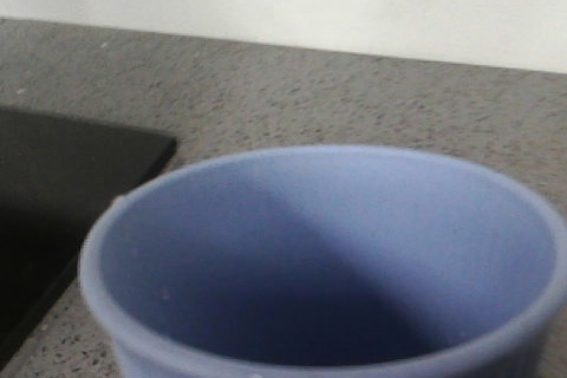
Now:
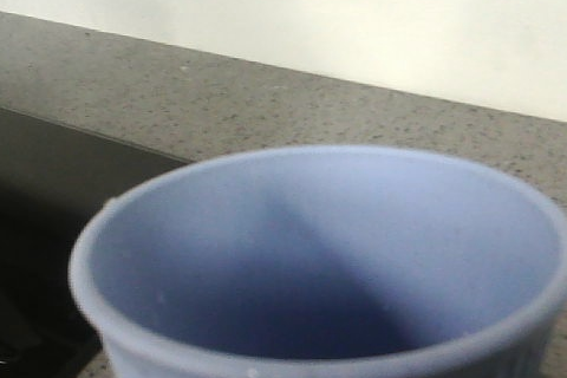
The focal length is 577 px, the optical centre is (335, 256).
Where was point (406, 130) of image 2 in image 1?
[321, 82]
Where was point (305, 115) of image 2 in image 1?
[226, 77]
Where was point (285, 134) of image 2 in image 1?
[210, 95]
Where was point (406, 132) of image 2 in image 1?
[321, 84]
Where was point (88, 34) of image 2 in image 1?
[4, 22]
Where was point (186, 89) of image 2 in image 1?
[109, 63]
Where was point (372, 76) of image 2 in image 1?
[285, 37]
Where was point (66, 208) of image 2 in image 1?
[9, 177]
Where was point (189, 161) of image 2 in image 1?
[122, 125]
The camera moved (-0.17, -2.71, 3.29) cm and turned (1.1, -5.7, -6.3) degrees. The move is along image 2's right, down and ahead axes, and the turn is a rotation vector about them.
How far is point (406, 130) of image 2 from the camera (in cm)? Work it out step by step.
Match in image 1: (321, 82)
Lens distortion: small
Without the rotation = (321, 82) rotated by (-1.1, 5.7, 6.3) degrees = (397, 96)
Shift in y = 96 - 130 = -34 px
Pixels from centre = 96 - 256 = -160 px
Depth = (focal length * move down - pixels from centre * move ahead) / shift = (577 * (-2.71) - (-160) * 3.29) / (-34) = (-1563.67 - (-526.4)) / (-34) = -1037.27 / (-34) = 30.5 cm
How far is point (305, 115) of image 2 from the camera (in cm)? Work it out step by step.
Match in image 1: (226, 77)
Lens distortion: small
Without the rotation = (226, 77) rotated by (-1.1, 5.7, 6.3) degrees = (304, 84)
Shift in y = 84 - 115 = -31 px
Pixels from centre = 84 - 256 = -172 px
Depth = (focal length * move down - pixels from centre * move ahead) / shift = (577 * (-2.71) - (-172) * 3.29) / (-31) = (-1563.67 - (-565.88)) / (-31) = -997.79 / (-31) = 32.2 cm
